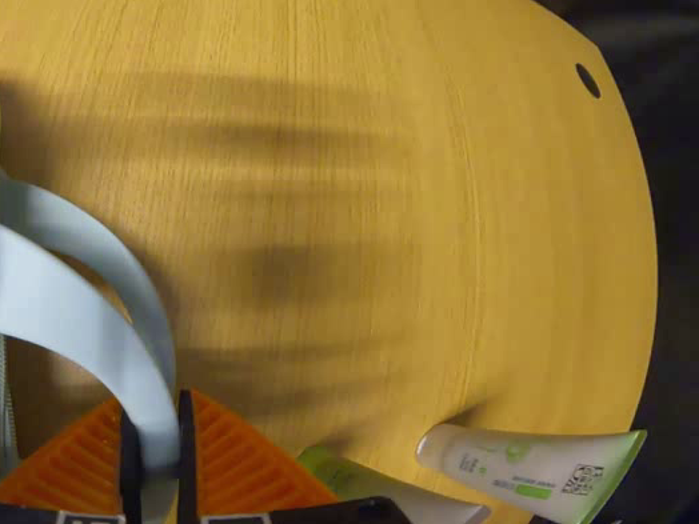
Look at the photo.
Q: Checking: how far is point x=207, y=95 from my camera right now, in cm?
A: It's 18.9 centimeters away.
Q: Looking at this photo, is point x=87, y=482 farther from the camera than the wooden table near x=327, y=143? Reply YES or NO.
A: NO.
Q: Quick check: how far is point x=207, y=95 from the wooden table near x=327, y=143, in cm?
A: 6.9 centimeters
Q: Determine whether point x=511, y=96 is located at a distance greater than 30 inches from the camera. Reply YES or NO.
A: NO.
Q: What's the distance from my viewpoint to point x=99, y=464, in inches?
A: 3.4 inches or so.
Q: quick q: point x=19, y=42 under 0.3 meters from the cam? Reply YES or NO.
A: YES.
